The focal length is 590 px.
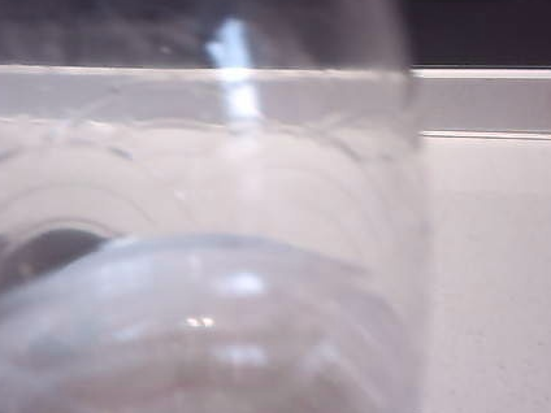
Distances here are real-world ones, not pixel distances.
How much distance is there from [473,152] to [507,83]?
66mm

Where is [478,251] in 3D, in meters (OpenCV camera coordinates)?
(0.121, 0.027, 0.361)

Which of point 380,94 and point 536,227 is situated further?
point 380,94

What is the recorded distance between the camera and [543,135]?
52.9cm

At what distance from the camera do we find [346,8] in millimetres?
527

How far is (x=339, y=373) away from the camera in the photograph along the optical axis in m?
0.263

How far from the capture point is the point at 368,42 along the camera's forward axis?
535mm

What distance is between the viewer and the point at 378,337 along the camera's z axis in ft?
0.940

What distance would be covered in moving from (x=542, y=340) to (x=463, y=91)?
0.291 metres

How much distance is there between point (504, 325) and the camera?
296mm

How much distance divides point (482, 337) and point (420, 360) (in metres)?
0.037

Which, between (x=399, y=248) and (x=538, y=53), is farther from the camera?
(x=538, y=53)

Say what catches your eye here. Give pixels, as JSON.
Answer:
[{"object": "bottle", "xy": [160, 288]}]

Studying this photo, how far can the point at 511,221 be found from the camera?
39.5cm

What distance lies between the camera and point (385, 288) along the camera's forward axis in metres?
0.323

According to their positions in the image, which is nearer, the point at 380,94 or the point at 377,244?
the point at 377,244

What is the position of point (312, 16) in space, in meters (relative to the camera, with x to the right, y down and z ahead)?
(0.032, -0.167, 0.523)

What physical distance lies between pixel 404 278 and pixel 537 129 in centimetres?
27.0
